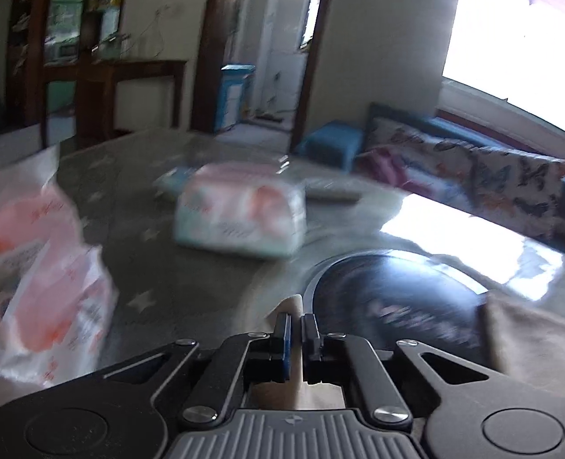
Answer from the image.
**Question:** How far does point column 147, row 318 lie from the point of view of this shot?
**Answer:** Approx. 22.8 cm.

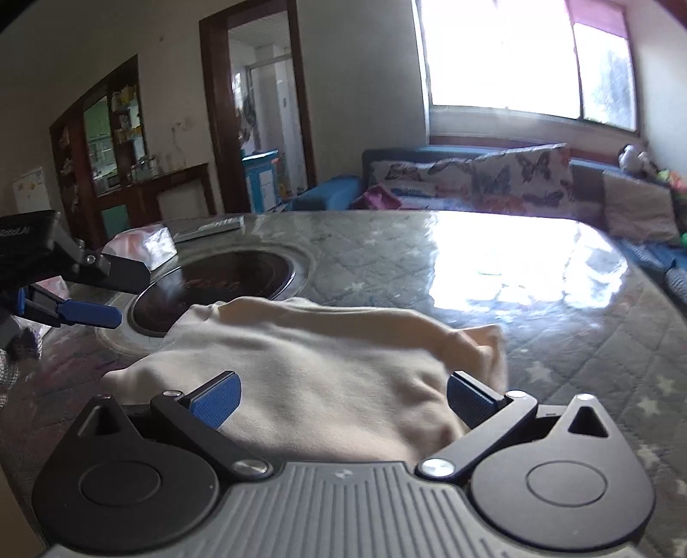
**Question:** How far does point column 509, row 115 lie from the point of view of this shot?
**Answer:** Approx. 200.3 cm.

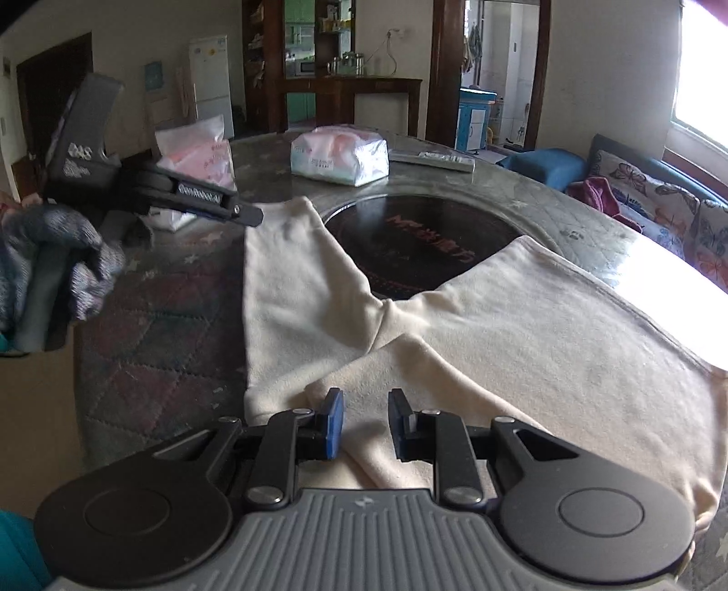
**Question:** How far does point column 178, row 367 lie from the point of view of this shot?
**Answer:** Approx. 20.2 cm.

